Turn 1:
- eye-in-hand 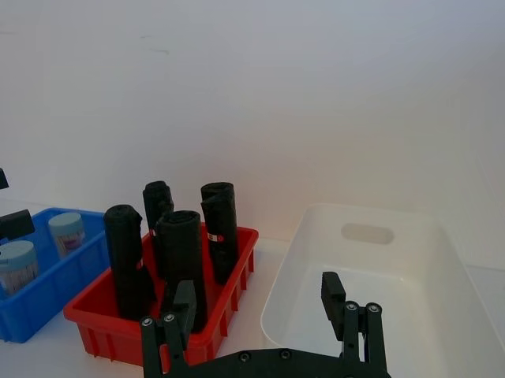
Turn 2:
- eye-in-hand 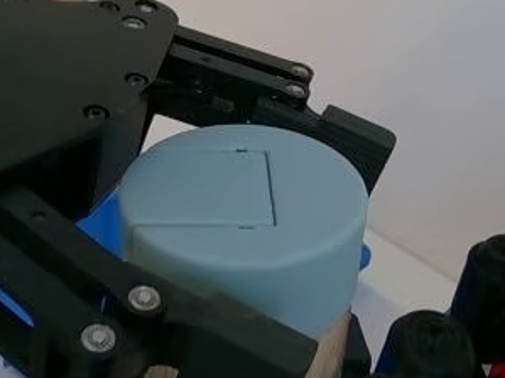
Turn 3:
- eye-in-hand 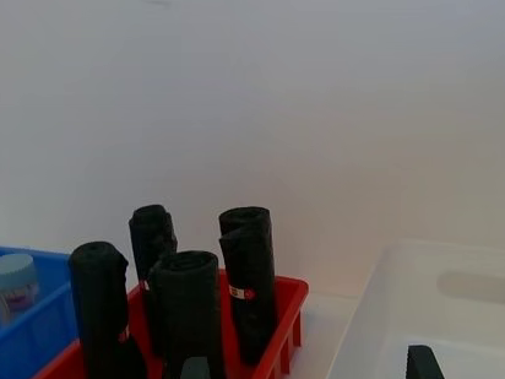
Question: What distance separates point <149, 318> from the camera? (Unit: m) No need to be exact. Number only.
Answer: 0.49

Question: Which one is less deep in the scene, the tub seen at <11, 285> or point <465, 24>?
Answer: point <465, 24>

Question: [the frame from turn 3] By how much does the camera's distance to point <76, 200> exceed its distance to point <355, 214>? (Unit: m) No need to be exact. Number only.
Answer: 0.14

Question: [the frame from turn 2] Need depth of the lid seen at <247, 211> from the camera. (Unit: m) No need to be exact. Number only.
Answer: 0.11

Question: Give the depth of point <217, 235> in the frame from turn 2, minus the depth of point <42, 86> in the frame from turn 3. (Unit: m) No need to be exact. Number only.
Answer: -0.55

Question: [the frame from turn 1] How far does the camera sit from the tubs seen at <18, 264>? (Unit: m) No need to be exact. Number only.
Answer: 0.44

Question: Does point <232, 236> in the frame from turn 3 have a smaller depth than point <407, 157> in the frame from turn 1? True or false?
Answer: true

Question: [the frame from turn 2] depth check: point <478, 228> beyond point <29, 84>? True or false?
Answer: true

